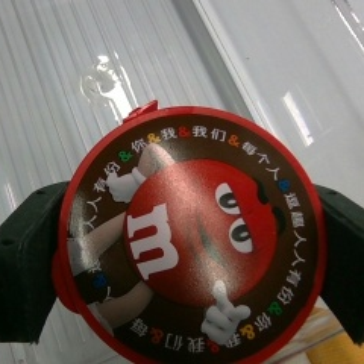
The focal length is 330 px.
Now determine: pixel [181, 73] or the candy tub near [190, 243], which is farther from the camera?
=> I think pixel [181, 73].
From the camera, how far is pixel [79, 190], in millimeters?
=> The depth is 76 mm.
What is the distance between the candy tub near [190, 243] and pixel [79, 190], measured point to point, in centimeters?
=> Straight line: 2.9 cm.
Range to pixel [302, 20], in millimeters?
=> 208 mm.
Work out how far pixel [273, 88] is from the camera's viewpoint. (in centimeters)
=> Approximately 19.0 cm.
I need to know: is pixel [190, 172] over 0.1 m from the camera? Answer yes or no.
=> No
